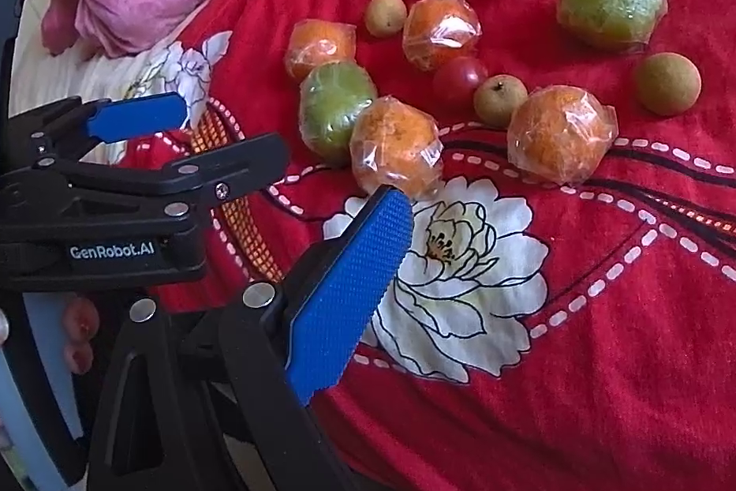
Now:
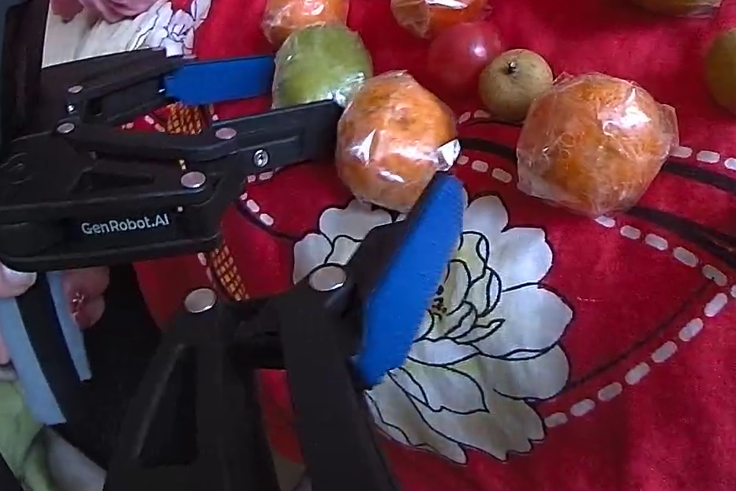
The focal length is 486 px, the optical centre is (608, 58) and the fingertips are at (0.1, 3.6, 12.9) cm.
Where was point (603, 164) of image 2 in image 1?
[566, 142]
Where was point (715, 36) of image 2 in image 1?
[644, 62]
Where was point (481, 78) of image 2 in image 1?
[475, 95]
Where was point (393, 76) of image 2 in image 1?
[383, 101]
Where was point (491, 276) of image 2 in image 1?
[488, 229]
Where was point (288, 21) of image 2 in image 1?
[308, 59]
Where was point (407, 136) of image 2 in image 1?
[401, 144]
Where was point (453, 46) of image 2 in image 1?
[452, 74]
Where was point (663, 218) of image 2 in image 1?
[609, 183]
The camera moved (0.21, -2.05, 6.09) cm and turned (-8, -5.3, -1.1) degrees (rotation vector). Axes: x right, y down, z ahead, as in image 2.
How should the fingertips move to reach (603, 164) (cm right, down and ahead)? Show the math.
Same point in image 1: (566, 142)
Lens distortion: small
Corrected for the turn = (566, 142) rotated by (8, 5.3, 1.1) degrees = (610, 73)
Disparity in y = 73 - 164 = -91 px
Pixels from centre = 73 - 58 = 15 px
Depth = (focal length * move down - pixels from centre * move ahead) / disparity = (486 * (-2.05) - 15 * 6.09) / (-91) = (-996.3 - 91.35) / (-91) = -1087.65 / (-91) = 12.0 cm
Right of the camera = (x - centre x) * depth / focal length = (603 - 608) * 12.0 / 486 = -0.1 cm
Down from the camera = (y - centre y) * depth / focal length = (164 - 58) * 12.0 / 486 = 2.6 cm
From the fingertips = (right, down, depth) - fingertips = (-0.1, 2.6, 12.0) - (0.1, 3.6, 12.9) = (-0.2, -1.0, -0.9) cm
Between the fingers? maybe
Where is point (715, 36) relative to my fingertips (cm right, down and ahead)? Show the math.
Same point in image 1: (644, 62)
Lens distortion: small
Corrected for the turn = (644, 62) rotated by (8, 5.3, 1.1) degrees = (691, -5)
Disparity in y = -5 - 36 = -41 px
Pixels from centre = -5 - 58 = -63 px
Depth = (focal length * move down - pixels from centre * move ahead) / disparity = (486 * (-2.05) - (-63) * 6.09) / (-41) = (-996.3 - (-383.67)) / (-41) = -612.63 / (-41) = 14.9 cm
Right of the camera = (x - centre x) * depth / focal length = (715 - 608) * 14.9 / 486 = 3.3 cm
Down from the camera = (y - centre y) * depth / focal length = (36 - 58) * 14.9 / 486 = -0.7 cm
From the fingertips = (right, down, depth) - fingertips = (3.3, -0.7, 14.9) - (0.1, 3.6, 12.9) = (3.2, -4.3, 2.0) cm
Between the fingers? no
